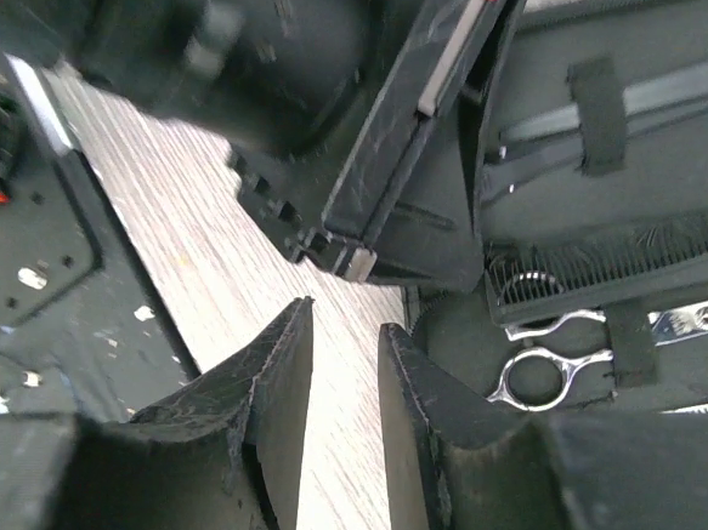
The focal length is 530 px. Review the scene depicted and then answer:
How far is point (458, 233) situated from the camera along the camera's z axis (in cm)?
18.6

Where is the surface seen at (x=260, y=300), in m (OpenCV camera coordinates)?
(-0.045, 0.017, 0.251)

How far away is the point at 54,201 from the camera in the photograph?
0.901 ft

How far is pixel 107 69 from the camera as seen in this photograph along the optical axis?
0.105 metres

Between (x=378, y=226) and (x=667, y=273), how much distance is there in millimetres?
133

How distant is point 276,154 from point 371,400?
0.443 ft

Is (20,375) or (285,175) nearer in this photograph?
(285,175)

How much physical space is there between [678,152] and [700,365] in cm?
8.6

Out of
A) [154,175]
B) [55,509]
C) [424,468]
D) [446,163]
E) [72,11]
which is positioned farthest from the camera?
[154,175]

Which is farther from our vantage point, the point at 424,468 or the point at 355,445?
the point at 355,445

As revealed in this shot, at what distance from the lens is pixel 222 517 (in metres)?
0.062

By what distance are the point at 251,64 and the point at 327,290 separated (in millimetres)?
144

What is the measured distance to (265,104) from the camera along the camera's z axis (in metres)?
0.119

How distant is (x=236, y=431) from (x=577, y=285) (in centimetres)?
17.5

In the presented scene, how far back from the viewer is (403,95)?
12.2 cm

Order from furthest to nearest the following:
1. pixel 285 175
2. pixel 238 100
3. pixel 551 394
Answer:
pixel 551 394, pixel 285 175, pixel 238 100

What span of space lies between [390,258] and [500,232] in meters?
0.073

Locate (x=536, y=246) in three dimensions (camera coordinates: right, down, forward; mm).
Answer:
(75, -8, 218)

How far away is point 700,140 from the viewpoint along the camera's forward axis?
0.213m

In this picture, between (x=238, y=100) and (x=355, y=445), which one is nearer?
(x=238, y=100)

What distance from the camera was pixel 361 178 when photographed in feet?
0.411

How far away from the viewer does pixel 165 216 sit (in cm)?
26.8

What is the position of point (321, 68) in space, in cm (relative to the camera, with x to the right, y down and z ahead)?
(-0.7, -4.4, 11.8)
